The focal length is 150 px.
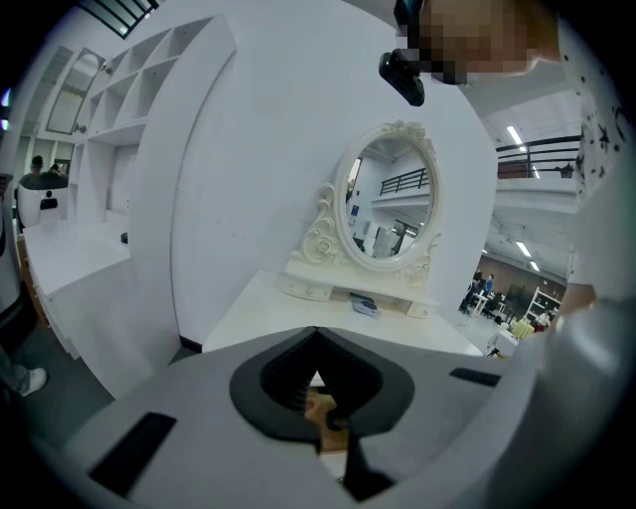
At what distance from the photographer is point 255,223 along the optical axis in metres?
0.605

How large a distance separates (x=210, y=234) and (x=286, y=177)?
1.400ft

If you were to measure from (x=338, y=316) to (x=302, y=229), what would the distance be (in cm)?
37.2

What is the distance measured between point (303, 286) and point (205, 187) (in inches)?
24.02

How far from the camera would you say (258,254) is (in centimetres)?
64.0

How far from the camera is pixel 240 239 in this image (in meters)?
0.616

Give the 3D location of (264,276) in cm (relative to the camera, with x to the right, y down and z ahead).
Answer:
(-21.9, 9.3, 60.6)

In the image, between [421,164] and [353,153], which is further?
[421,164]

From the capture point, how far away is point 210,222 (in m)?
0.586

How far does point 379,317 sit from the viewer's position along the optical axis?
0.533 m

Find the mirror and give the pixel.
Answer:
(388, 204)

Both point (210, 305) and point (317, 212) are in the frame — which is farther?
point (210, 305)

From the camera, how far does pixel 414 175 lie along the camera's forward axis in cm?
60.5

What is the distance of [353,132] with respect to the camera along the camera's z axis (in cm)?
53.1

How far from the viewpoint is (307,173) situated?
569 mm

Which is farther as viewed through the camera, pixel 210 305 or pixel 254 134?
pixel 210 305

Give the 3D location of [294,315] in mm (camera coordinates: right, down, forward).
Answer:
(-67, 182, 427)

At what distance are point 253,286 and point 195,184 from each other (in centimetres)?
54.5
